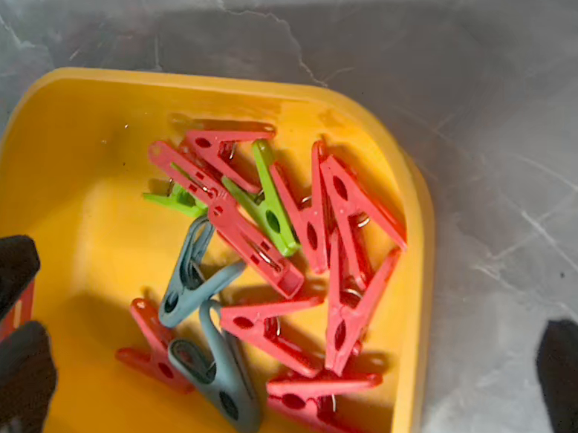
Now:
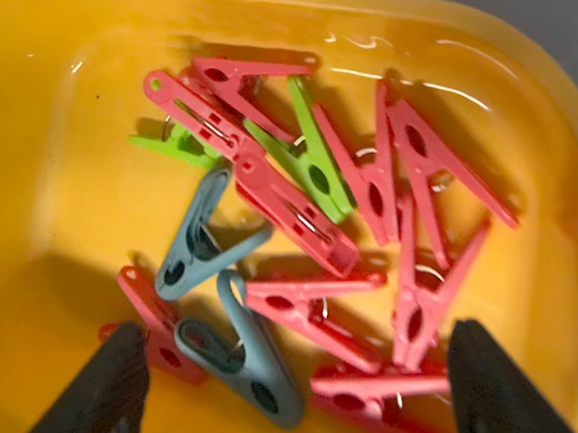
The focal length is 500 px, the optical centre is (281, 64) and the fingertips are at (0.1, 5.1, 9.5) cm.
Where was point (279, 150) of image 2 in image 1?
[246, 199]
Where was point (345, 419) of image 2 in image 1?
[292, 420]
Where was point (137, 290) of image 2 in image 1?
[144, 318]
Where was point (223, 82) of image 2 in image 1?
[208, 148]
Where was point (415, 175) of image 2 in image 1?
[340, 215]
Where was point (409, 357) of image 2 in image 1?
[336, 363]
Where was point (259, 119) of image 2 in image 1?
[233, 176]
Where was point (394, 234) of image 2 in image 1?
[325, 263]
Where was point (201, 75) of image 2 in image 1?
[192, 143]
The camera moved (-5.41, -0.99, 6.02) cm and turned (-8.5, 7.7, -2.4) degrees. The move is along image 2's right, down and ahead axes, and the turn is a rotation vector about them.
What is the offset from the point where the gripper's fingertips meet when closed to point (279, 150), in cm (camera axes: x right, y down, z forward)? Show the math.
In image 1: (246, 199)
Lens distortion: small
With the camera's turn undone = (246, 199) rotated by (8.5, -7.7, 2.4) degrees = (175, 121)
Disparity in x = 175 - 279 = -104 px
Pixels from centre = 175 - 281 = -106 px
Depth = (focal length * move right - pixels from centre * move ahead) / disparity = (500 * (-5.41) - (-106) * 6.02) / (-104) = (-2705 - (-638.12)) / (-104) = -2066.88 / (-104) = 19.9 cm
Right of the camera ~ -0.1 cm
Down from the camera ~ 3.2 cm
From the fingertips = (right, down, depth) - fingertips = (-0.1, 3.2, 19.9) - (0.1, 5.1, 9.5) = (-0.2, -1.9, 10.4) cm
Would the fingertips close on that exact spot? no
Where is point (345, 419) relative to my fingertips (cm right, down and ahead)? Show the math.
In image 1: (292, 420)
Lens distortion: small
With the camera's turn undone = (292, 420) rotated by (8.5, -7.7, 2.4) degrees = (214, 319)
Disparity in x = 214 - 345 = -131 px
Pixels from centre = 214 - 281 = -67 px
Depth = (focal length * move right - pixels from centre * move ahead) / disparity = (500 * (-5.41) - (-67) * 6.02) / (-131) = (-2705 - (-403.34)) / (-131) = -2301.66 / (-131) = 17.6 cm
Right of the camera ~ 2.2 cm
Down from the camera ~ 11.7 cm
From the fingertips = (right, down, depth) - fingertips = (2.2, 11.7, 17.6) - (0.1, 5.1, 9.5) = (2.1, 6.6, 8.1) cm
Would the fingertips close on that exact spot? no
